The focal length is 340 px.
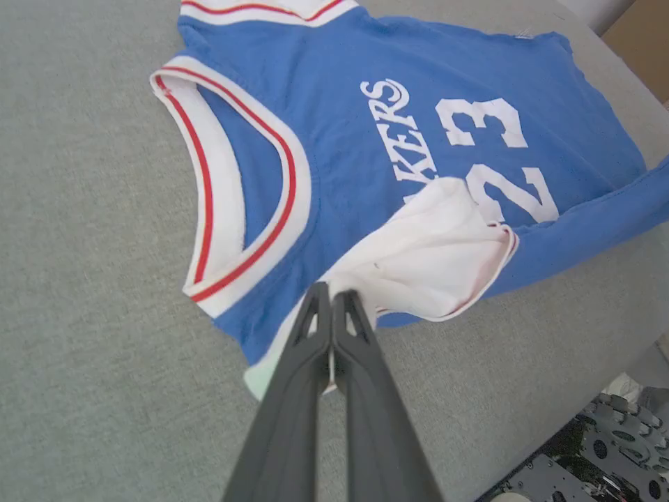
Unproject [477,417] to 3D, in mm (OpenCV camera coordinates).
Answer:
(94, 110, 225)

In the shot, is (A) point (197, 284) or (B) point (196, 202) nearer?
(A) point (197, 284)

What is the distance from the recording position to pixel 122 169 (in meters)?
0.211

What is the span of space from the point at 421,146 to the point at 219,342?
0.678 ft

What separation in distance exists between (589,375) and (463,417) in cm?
12.4

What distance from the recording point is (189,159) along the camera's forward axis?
224 millimetres

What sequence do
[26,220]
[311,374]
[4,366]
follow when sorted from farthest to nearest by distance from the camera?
[26,220], [4,366], [311,374]

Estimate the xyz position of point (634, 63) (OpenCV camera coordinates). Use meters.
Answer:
(0.786, -0.493, 0.839)

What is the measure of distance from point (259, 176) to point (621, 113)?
44.7 cm

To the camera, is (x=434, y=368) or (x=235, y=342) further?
(x=434, y=368)

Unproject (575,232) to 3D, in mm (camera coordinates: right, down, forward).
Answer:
(177, -13, 247)

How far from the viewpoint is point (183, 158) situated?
22.3 cm

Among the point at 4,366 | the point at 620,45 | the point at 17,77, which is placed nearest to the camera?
the point at 4,366

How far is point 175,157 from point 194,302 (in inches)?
3.81

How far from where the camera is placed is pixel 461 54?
0.350 m

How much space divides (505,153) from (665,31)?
0.919 meters

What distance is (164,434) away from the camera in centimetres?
17.2

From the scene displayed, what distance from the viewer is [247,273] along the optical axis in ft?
0.649

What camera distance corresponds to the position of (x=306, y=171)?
237mm

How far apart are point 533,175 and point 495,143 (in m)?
0.044

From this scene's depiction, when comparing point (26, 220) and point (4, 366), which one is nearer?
point (4, 366)

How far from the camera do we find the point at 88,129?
218 mm

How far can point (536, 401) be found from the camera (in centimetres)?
24.2
